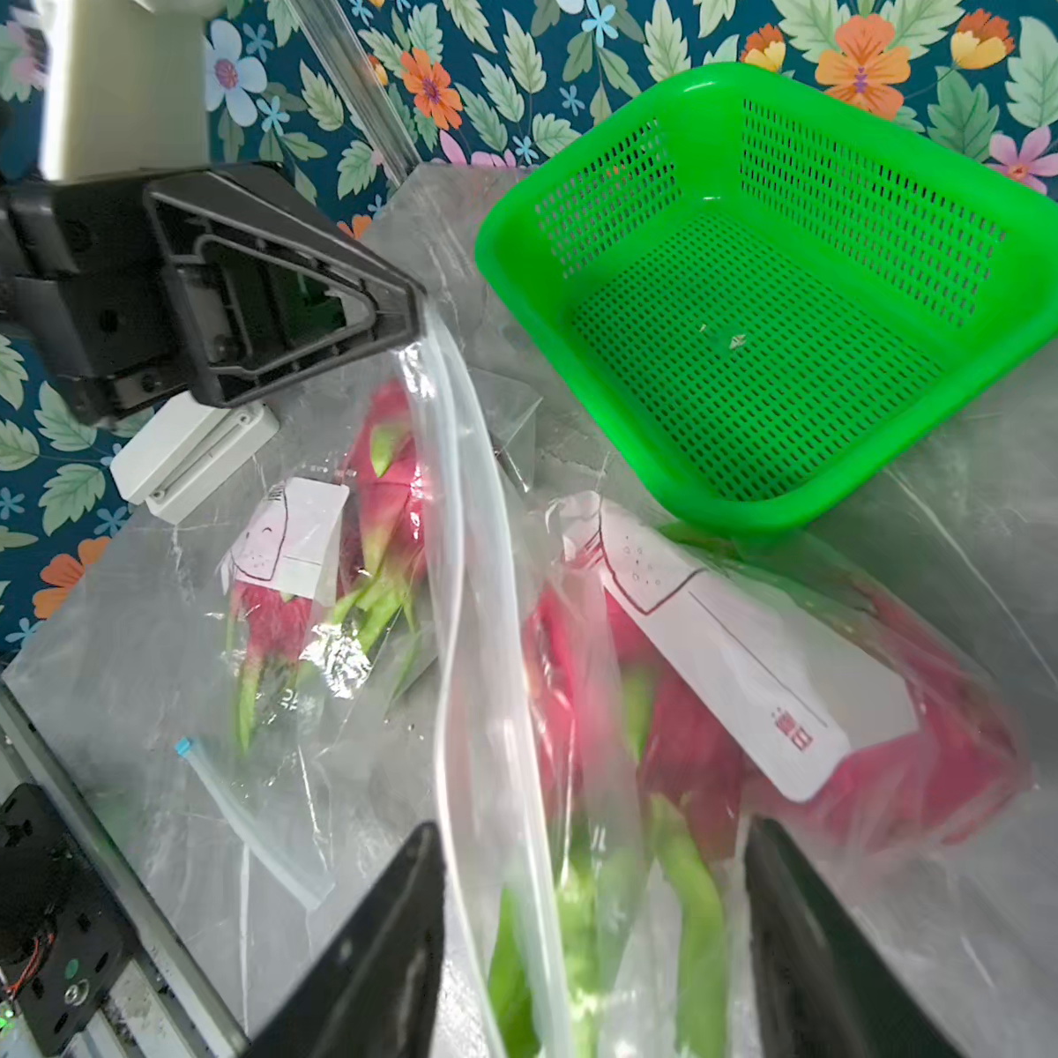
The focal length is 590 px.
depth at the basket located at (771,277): 0.49 meters
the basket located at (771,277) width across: 0.26 meters
